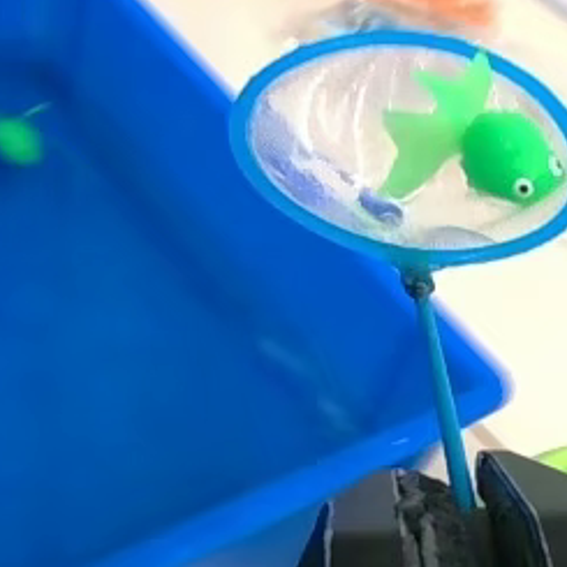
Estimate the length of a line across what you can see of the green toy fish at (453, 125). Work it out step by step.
Actual size ~ 3.3 cm
Edges: (384, 122), (541, 130)
Size in the image = sqrt((541 - 384)**2 + (130 - 122)**2) = 157 px
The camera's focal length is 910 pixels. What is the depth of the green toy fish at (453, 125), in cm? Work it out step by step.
Depth = focal length * actual size / size in the image = 910 * 3.3 / 157 = 19.1 cm
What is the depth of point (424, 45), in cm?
20.0
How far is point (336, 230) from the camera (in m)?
0.173
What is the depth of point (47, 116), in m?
0.377
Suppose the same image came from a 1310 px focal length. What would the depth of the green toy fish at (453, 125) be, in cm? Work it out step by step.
Depth = focal length * actual size / size in the image = 1310 * 3.3 / 157 = 27.5 cm
